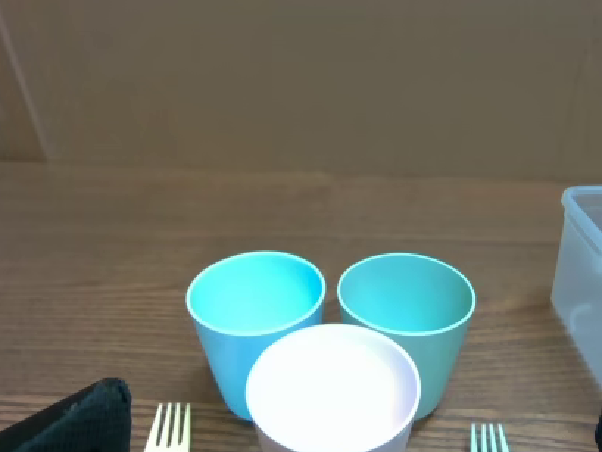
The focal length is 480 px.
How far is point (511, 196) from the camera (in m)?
0.577
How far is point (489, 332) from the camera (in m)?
0.368
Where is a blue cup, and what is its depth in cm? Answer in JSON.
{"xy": [256, 293], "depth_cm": 30.3}
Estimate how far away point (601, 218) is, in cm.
36.5
